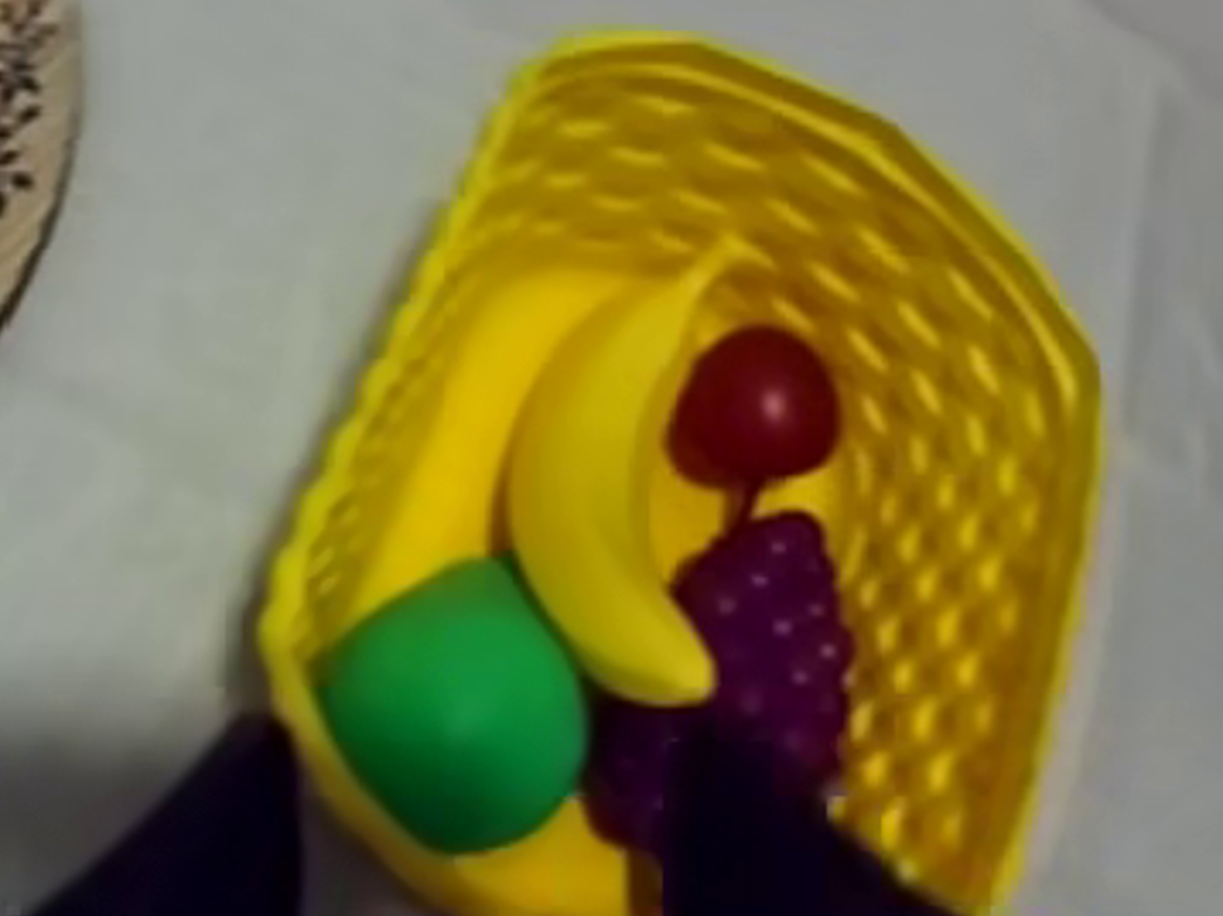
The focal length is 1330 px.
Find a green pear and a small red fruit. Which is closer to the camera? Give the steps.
Green pear: at (449, 709), depth ~ 28.9 cm
Small red fruit: at (753, 411), depth ~ 36.3 cm
Comparison: 28.9 < 36.3
Closer: green pear
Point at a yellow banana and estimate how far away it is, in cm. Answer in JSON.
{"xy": [589, 497], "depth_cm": 33.2}
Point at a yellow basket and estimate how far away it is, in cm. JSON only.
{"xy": [995, 292], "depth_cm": 34.1}
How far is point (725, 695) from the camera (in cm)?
32.4
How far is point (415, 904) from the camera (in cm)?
32.8
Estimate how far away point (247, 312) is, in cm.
36.3
